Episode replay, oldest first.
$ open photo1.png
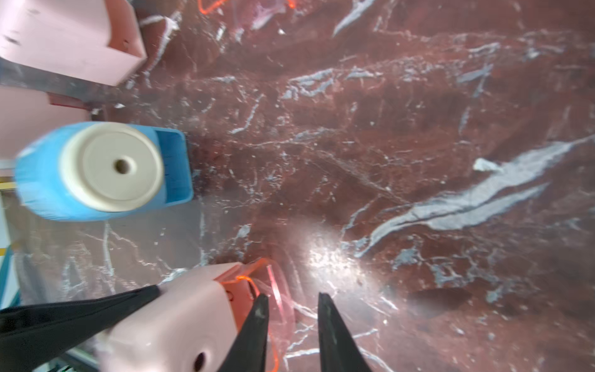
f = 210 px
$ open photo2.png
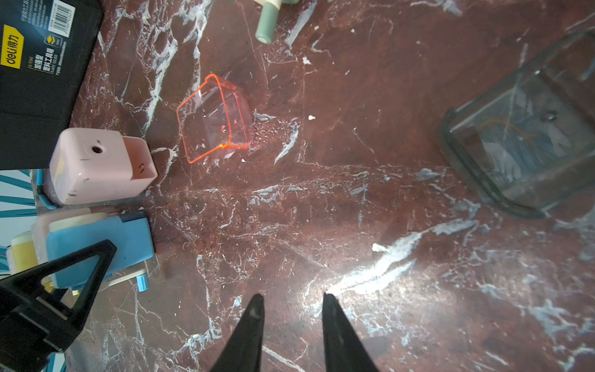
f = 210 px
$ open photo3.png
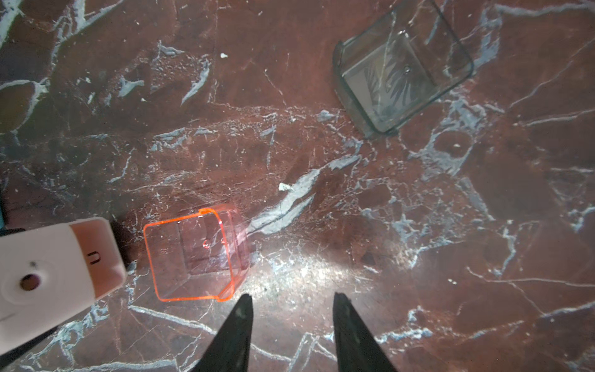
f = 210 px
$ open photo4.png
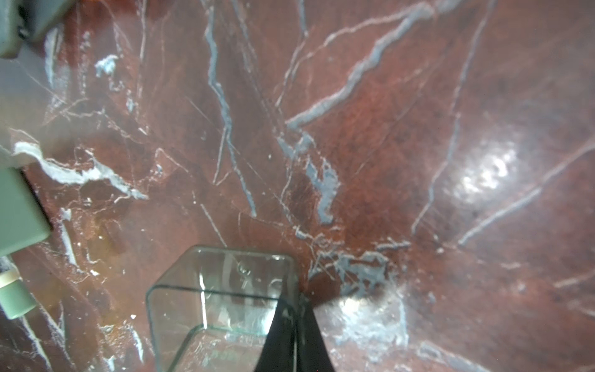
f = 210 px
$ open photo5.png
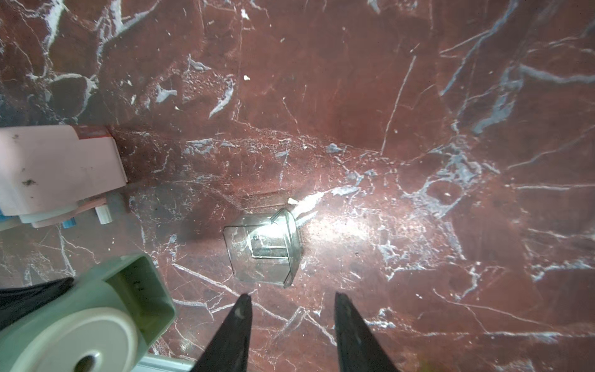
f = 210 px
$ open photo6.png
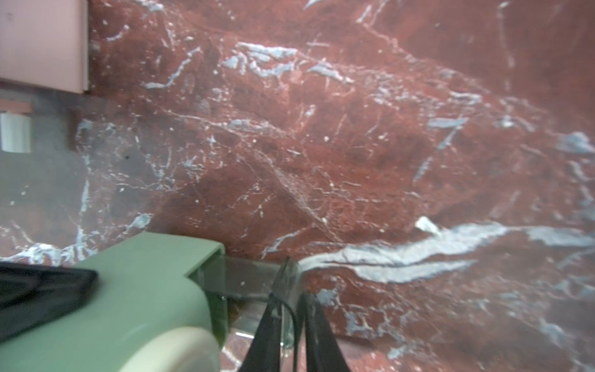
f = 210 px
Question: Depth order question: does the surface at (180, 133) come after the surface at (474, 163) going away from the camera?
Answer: Yep.

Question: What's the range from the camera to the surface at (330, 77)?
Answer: 9.1 cm.

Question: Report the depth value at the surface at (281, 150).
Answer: 10.0 cm.

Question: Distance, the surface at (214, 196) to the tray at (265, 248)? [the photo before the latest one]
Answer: 6.8 cm.

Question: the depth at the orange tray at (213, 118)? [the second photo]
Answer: 21.0 cm.

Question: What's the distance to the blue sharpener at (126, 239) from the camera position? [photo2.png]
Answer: 24.9 cm.

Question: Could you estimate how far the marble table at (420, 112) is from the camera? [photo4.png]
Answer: 6.4 cm.

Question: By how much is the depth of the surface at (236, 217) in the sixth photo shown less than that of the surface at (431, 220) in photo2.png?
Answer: 2.4 cm.

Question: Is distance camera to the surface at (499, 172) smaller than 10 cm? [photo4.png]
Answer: Yep.

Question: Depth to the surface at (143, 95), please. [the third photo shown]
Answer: 16.7 cm.

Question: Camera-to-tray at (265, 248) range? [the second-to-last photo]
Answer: 20.5 cm.

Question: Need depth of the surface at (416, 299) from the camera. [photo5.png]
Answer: 17.8 cm.

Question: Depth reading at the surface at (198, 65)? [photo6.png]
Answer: 10.3 cm.

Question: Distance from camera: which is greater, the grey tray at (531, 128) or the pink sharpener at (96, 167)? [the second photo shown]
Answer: The pink sharpener.

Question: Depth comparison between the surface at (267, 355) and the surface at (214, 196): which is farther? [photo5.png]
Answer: The surface at (267, 355).

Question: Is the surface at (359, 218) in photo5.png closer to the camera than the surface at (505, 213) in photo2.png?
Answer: Nope.

